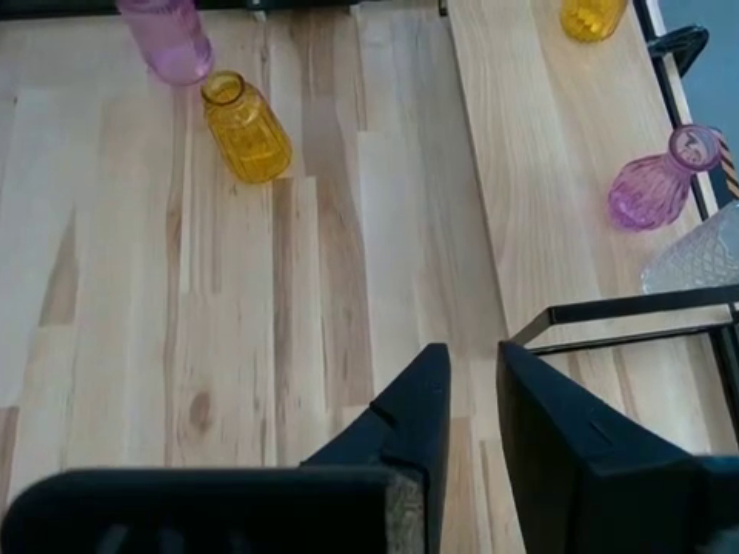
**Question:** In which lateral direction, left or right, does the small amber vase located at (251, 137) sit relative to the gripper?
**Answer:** left

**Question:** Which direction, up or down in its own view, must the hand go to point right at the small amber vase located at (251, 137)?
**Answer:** up

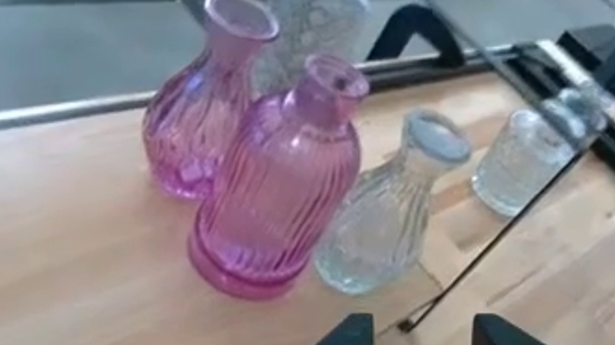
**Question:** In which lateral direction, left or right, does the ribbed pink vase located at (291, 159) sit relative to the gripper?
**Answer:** left

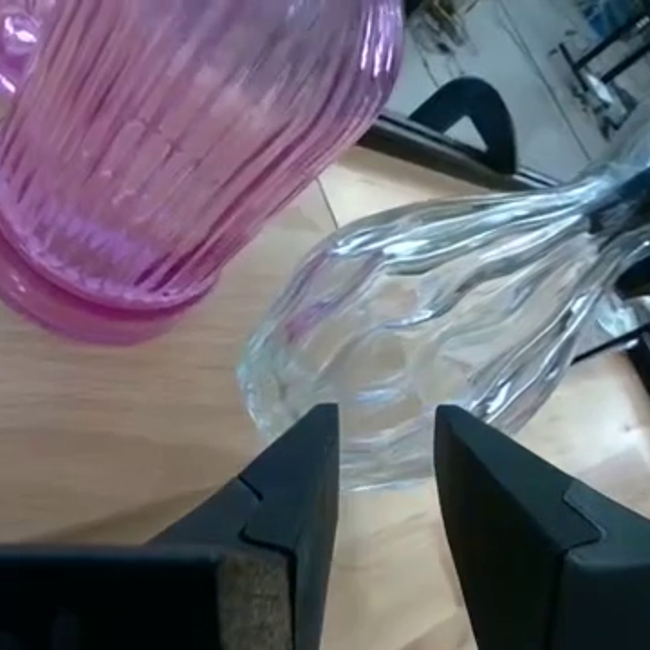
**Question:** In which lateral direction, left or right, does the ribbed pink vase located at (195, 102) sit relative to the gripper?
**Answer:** left

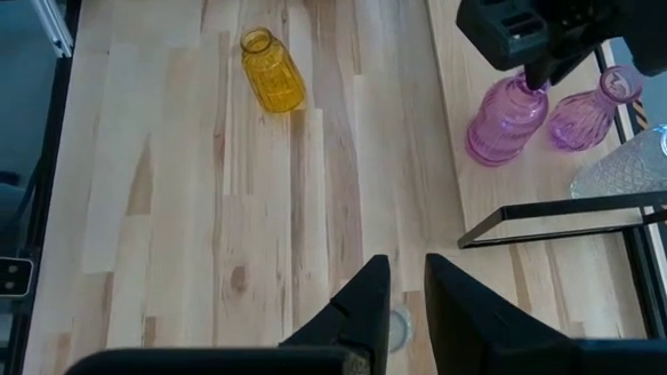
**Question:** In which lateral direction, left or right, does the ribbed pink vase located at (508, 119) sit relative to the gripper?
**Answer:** right

